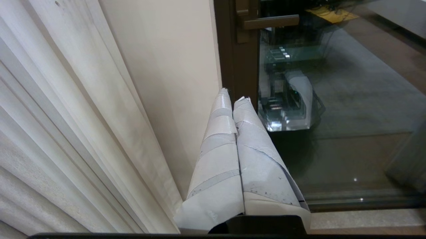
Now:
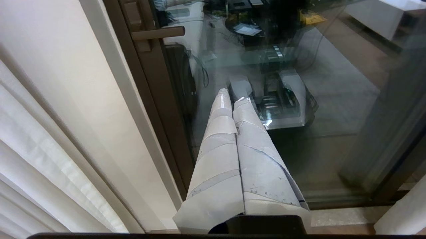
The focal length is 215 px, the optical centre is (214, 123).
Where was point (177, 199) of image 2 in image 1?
hidden
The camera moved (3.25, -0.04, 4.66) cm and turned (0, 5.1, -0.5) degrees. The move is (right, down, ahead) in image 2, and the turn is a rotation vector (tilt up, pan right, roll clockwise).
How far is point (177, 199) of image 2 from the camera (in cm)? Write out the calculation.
Same point in image 1: hidden, so can't triangulate
Depth ≈ 91.6 cm
